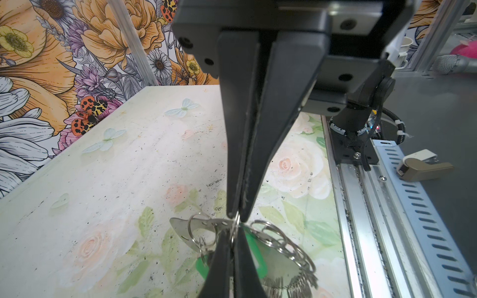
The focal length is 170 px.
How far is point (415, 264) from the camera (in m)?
0.210
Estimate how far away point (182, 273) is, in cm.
23.8
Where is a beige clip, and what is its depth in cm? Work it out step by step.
Pixel: (423, 167)
Endpoints: (422, 150), (427, 179)
Size in pixels = sqrt((427 - 422)^2 + (179 - 150)^2) = 29 px
Physical size: about 4.7 cm
Distance from the camera = focal length * physical size / size in pixels = 170 * 4.7 / 29 = 27.6 cm
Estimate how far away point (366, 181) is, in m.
0.295
